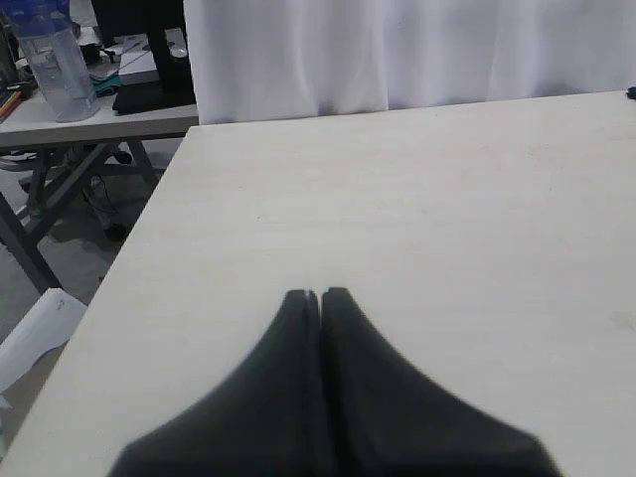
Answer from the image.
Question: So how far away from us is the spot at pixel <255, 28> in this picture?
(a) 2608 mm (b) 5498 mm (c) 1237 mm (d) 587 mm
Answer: d

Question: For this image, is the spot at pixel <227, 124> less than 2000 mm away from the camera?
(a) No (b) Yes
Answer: b

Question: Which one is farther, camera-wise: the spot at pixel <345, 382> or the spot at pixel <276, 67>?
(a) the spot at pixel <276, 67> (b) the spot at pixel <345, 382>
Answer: a

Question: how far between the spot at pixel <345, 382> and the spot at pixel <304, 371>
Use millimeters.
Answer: 8 mm

